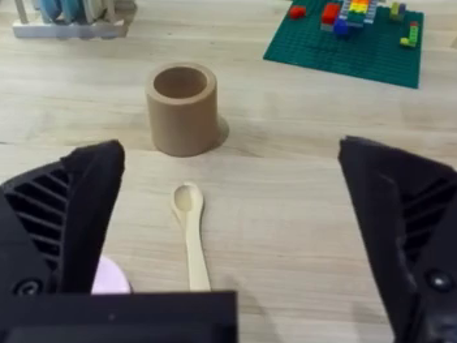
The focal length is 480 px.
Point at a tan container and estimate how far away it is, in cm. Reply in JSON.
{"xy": [186, 133], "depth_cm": 38.5}
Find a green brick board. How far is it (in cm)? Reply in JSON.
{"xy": [366, 55], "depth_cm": 51.6}
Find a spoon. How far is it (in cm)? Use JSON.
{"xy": [189, 202], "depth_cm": 36.4}
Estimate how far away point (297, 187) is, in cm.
37.7
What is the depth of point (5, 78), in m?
0.486
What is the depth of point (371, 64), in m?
0.504
